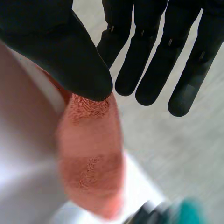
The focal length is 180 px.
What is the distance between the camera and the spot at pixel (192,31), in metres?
0.530 meters.
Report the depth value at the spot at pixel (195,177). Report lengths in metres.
0.544 meters.
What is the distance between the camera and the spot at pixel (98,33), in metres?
0.632 meters.
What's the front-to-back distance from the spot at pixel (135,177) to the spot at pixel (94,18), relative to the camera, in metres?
0.095 meters.
